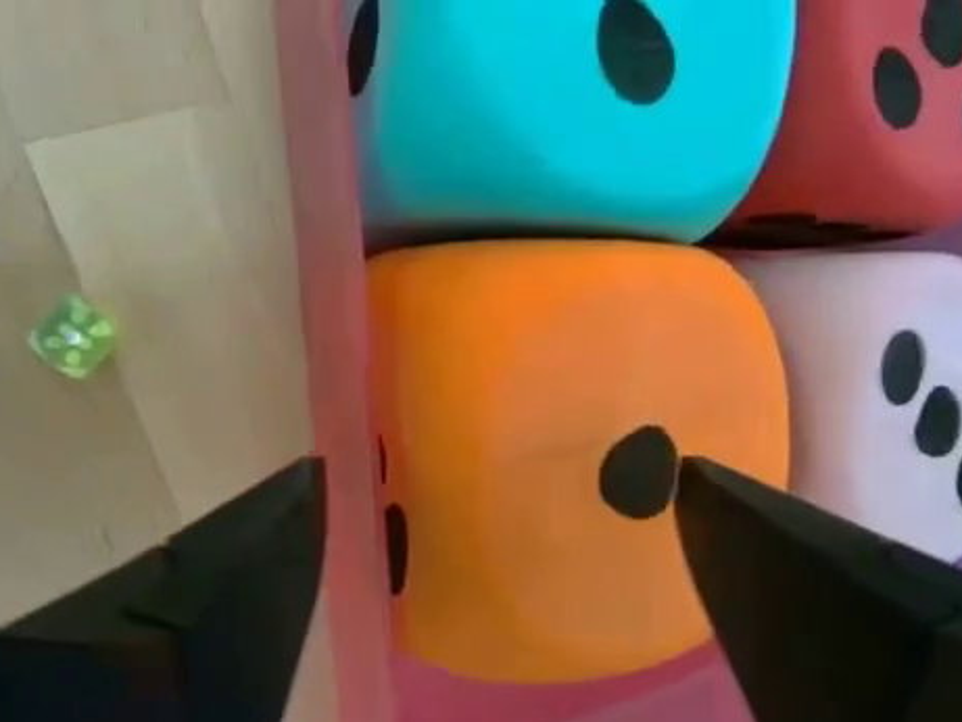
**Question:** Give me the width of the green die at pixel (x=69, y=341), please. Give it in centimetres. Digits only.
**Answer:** 1.4

